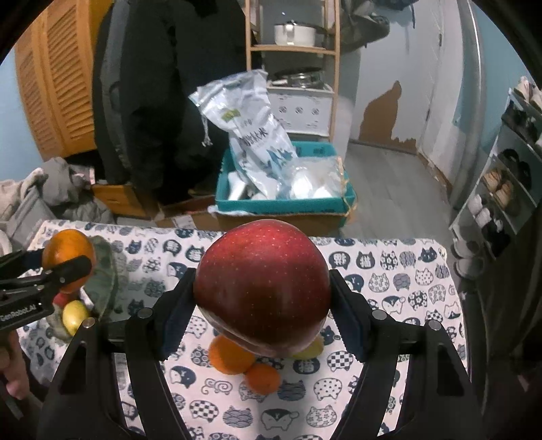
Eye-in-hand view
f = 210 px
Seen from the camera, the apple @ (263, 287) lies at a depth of 0.08m.
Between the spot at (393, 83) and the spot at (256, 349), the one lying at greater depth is the spot at (393, 83).
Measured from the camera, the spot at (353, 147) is 1.42m away.
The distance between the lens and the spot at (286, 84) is 0.64m.
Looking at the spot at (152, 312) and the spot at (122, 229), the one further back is the spot at (122, 229).
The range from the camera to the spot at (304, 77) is 0.63m.
